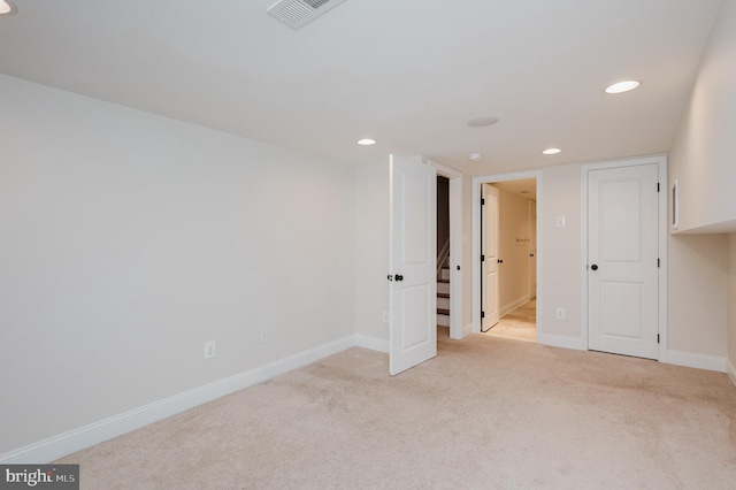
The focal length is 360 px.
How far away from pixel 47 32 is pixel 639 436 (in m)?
3.88

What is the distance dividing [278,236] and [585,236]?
3.41 metres

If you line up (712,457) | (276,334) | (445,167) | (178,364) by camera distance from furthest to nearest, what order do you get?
(445,167)
(276,334)
(178,364)
(712,457)

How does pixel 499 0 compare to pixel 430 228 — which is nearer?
pixel 499 0

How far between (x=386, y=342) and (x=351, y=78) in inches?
114

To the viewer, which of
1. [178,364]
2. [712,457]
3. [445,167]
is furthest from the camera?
[445,167]

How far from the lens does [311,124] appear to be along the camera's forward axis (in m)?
2.80

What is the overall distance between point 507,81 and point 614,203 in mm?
2746

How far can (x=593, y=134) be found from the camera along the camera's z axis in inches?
119

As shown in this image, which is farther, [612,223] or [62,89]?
[612,223]

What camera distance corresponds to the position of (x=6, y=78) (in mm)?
1990

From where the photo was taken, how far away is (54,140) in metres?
2.15

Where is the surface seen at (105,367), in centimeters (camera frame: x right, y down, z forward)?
(-171, 80, 233)

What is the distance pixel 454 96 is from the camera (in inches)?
88.6

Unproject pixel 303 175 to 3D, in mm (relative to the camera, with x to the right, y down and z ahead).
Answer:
(-667, -714, 3670)

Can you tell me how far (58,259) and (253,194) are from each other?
1.45m

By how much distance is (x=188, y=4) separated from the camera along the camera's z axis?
4.61ft

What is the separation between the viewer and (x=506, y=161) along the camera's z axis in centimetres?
399

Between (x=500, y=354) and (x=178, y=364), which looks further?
(x=500, y=354)

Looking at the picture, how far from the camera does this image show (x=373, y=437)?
228cm

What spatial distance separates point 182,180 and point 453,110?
6.81 feet

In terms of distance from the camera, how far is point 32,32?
1595mm

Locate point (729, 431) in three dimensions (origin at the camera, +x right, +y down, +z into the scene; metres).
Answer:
(2.33, 1.21, 2.31)
